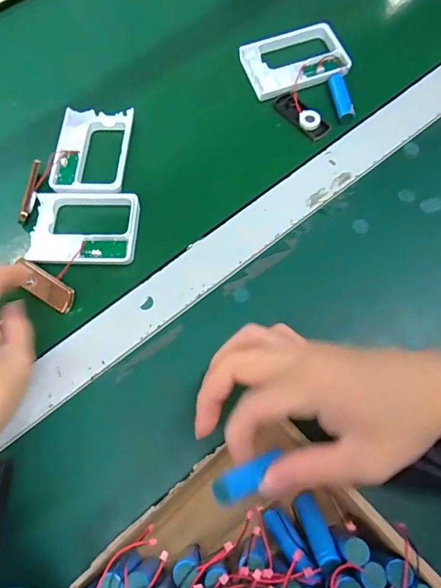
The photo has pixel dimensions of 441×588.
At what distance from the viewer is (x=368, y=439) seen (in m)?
0.205

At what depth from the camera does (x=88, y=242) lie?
0.368m

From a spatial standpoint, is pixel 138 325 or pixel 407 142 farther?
pixel 407 142

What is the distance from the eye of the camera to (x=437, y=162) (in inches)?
15.62

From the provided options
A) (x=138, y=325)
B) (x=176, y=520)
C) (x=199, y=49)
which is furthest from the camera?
(x=199, y=49)

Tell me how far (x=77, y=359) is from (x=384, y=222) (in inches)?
11.00

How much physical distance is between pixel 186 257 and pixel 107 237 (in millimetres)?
72

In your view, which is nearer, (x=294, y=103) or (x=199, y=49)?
(x=294, y=103)

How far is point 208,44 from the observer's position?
0.490 metres

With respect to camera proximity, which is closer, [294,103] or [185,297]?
[185,297]

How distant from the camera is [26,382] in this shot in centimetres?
25.4

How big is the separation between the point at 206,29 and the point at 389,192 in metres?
0.311

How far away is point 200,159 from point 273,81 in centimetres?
10.7

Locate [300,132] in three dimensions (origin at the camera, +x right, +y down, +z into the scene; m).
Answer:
(0.076, -0.154, 0.416)

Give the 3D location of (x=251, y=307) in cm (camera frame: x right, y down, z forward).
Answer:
(2.5, 1.1, 34.5)

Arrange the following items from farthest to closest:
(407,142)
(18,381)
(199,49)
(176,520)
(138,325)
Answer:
(199,49), (407,142), (138,325), (176,520), (18,381)

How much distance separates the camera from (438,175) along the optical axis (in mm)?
387

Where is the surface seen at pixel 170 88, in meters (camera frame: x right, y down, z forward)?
(-0.052, -0.213, 0.450)

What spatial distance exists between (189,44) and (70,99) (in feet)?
0.495

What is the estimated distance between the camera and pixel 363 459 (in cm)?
20.6

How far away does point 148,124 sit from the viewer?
439 mm

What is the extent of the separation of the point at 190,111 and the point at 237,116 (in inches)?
1.98

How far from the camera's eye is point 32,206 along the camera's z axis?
1.266 ft
